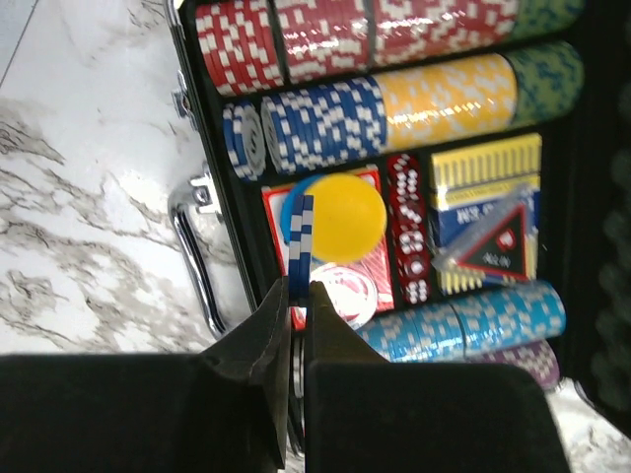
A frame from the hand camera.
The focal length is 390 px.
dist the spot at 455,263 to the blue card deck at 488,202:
1.6 inches.
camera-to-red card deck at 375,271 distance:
9.1 inches.
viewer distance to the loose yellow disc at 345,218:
8.1 inches.
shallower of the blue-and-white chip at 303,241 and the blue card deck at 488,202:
The blue-and-white chip.
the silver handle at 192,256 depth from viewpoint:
9.5 inches.
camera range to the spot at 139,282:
9.7 inches.
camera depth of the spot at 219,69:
6.7 inches.
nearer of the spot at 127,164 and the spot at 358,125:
The spot at 358,125.
